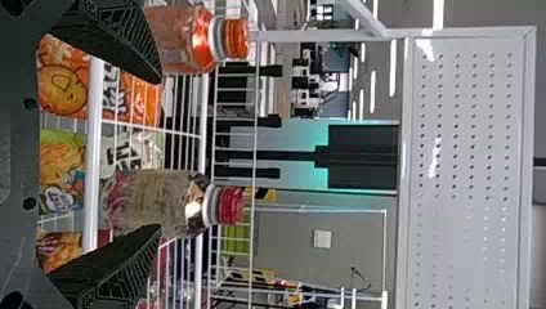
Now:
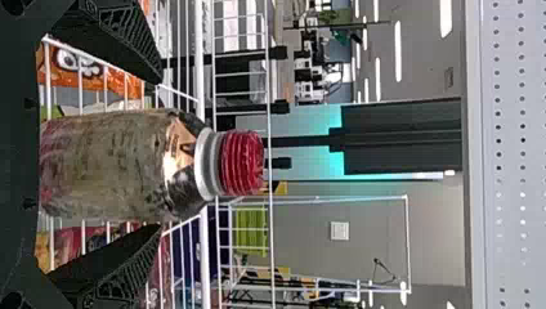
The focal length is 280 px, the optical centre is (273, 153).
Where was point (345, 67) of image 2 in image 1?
[342, 77]
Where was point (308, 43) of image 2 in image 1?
[307, 51]
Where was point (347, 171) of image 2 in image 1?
[330, 185]
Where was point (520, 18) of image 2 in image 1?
[440, 99]
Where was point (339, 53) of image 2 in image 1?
[337, 63]
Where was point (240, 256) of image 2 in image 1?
[226, 258]
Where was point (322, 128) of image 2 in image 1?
[310, 144]
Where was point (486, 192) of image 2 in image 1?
[410, 223]
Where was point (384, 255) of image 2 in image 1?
[362, 264]
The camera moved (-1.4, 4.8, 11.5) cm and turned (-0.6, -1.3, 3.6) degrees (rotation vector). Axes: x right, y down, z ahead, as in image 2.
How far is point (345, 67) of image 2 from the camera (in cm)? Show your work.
In image 1: (342, 77)
Lens distortion: small
With the camera's turn undone = (342, 77) rotated by (0.6, 1.3, -3.6) degrees = (344, 69)
Disparity in y = 69 - 67 = 2 px, too small to triangulate
Depth: about 836.5 cm
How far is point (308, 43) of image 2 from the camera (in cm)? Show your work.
In image 1: (307, 51)
Lens distortion: small
With the camera's turn undone = (307, 51) rotated by (0.6, 1.3, -3.6) degrees = (307, 45)
Disparity in y = 45 - 43 = 2 px, too small to triangulate
Depth: about 855.8 cm
